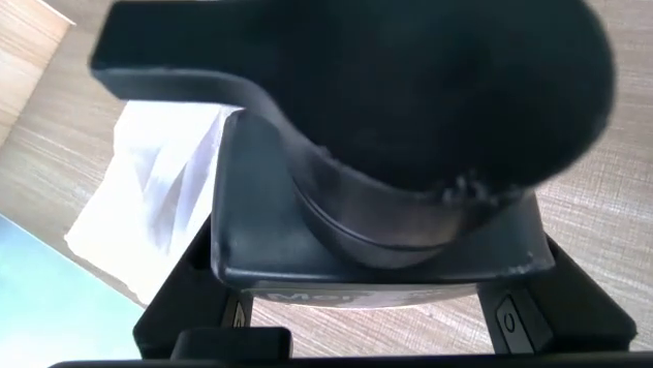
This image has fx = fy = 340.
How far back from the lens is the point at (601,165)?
10.4in, roughly.
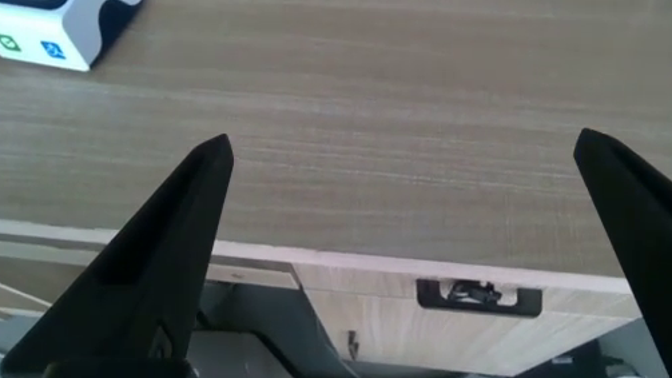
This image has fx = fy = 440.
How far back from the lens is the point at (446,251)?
11.2in, roughly.
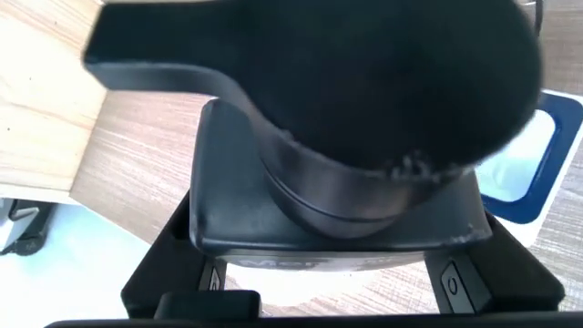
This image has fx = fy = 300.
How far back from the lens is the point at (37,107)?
17.7in, roughly.
